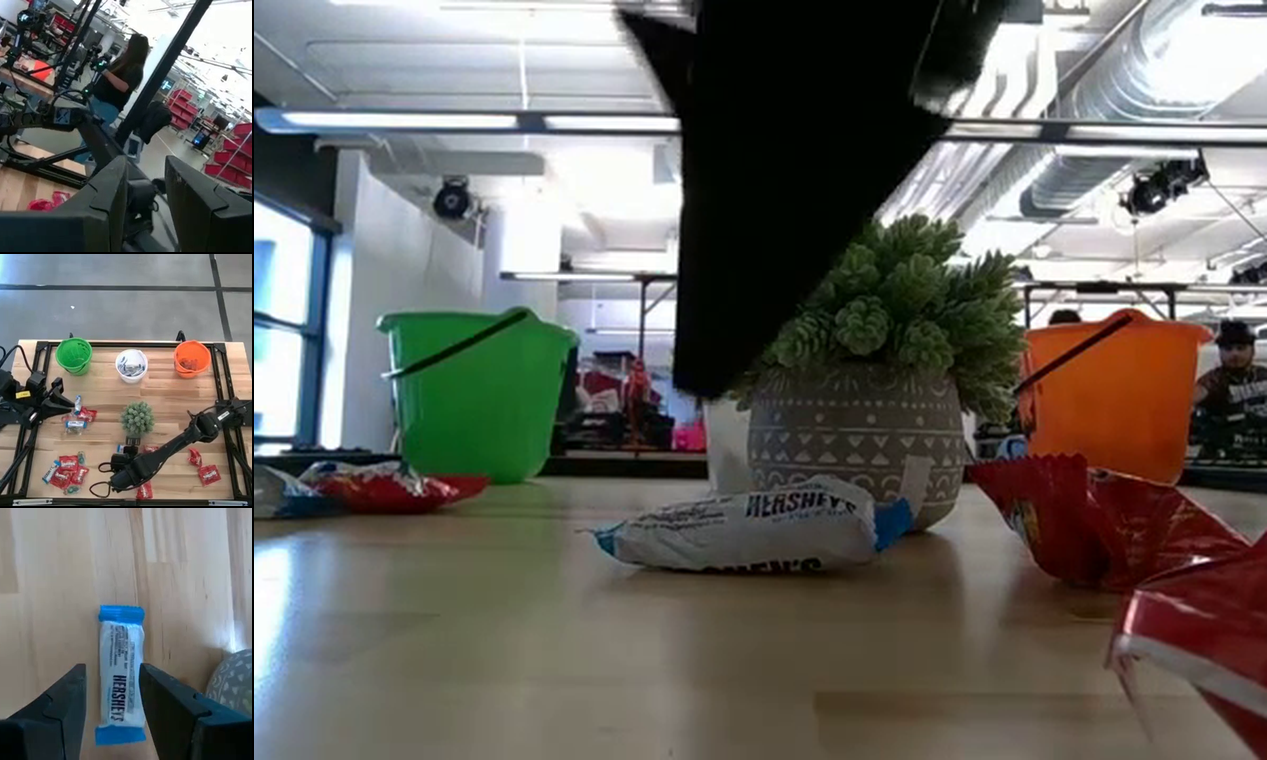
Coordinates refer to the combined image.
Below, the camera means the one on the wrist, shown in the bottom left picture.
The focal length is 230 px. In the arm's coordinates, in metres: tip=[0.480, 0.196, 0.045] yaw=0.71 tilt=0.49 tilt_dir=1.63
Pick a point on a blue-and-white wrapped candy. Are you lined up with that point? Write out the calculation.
Blue-and-white wrapped candy: pixel (121, 672)
Going straight down, the gripper lands at: (88, 662)
Offset right in the picture ≈ 0.017 m
Offset up in the picture ≈ -0.006 m
Picture right, in the arm's axes = (cos(yaw), sin(yaw)) = (cos(0.71), sin(0.71)) = (0.758, 0.652)
Picture up, in the arm's axes = (-sin(yaw), cos(yaw)) = (-0.652, 0.758)
Move = offset right · picture right + offset up · picture up = 0.017 · (0.758, 0.652) + (-0.006) · (-0.652, 0.758) = (0.017, 0.007) m
Goal = tip + move = (0.480, 0.196) + (0.017, 0.007) = (0.497, 0.203) m
Distance to move = √(0.017² + 0.007²) = 0.018 m
Lined up (within 0.02 m)? 0.018 < 0.02, so yes
